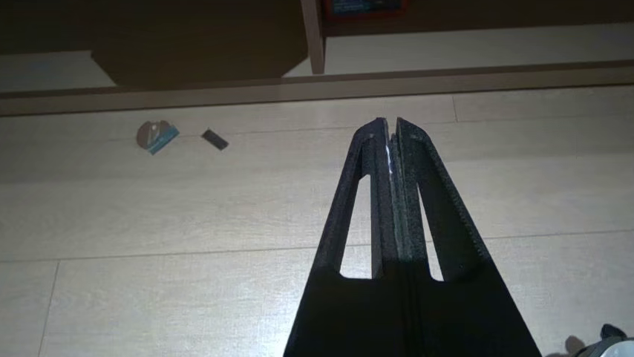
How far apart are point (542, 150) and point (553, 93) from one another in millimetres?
113

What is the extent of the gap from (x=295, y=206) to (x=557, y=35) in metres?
0.495

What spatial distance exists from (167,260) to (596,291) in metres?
0.617

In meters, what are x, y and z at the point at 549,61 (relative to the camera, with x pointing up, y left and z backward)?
(0.181, -0.363, -0.719)

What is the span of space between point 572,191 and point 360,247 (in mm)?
338

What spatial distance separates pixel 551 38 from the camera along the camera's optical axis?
0.734m

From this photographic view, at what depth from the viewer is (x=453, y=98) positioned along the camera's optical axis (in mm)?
795

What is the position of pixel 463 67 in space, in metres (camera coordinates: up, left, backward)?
(0.172, -0.229, -0.730)

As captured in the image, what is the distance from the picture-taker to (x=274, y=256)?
0.719 meters

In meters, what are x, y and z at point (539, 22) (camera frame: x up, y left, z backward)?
(0.252, -0.360, -0.746)

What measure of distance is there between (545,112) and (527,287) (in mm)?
293

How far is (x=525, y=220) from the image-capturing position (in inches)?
27.82

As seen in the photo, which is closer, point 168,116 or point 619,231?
point 619,231

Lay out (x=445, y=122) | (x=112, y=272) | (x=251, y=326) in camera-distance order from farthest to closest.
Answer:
(x=445, y=122) → (x=112, y=272) → (x=251, y=326)

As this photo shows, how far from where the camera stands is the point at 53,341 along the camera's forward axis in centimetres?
70.2

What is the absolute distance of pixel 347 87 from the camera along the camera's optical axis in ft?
2.550

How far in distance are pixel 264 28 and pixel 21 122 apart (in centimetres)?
44.4

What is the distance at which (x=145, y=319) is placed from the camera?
70.0cm

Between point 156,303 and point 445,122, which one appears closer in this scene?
point 156,303

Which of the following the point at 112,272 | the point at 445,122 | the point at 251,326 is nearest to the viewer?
the point at 251,326

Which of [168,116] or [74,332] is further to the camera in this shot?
[168,116]

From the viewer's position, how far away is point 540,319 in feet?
2.137

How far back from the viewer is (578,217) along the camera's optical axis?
70.1 centimetres
